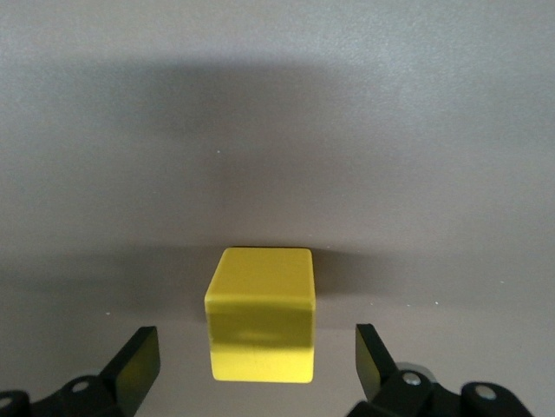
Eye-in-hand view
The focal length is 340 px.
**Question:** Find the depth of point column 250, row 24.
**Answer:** The z-distance from the camera to point column 250, row 24 is 156 millimeters.

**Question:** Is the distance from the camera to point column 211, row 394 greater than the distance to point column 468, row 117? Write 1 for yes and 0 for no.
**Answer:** 1

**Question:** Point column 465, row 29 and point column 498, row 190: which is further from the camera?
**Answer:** Out of point column 465, row 29 and point column 498, row 190, the one further from the camera is point column 498, row 190.

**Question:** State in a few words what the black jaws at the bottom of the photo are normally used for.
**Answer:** Gripping and holding objects

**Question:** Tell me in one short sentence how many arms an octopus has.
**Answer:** An octopus has eight arms.

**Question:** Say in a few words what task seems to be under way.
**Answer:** Picking up or placing a block

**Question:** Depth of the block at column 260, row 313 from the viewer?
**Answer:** In this image, the depth of the block at column 260, row 313 is roughly 152 millimeters.

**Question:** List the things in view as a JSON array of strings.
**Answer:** ["yellow block", "black gripper fingers", "grey surface"]

